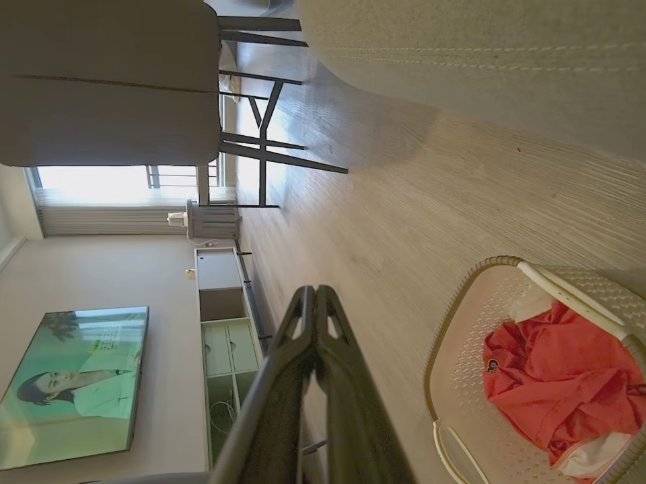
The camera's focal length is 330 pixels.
3D dist the point at (365, 218) to the point at (558, 81)	835 mm.
the point at (558, 81) camera range	173 mm.
farthest of the point at (157, 245) and the point at (215, 390)	The point at (157, 245).
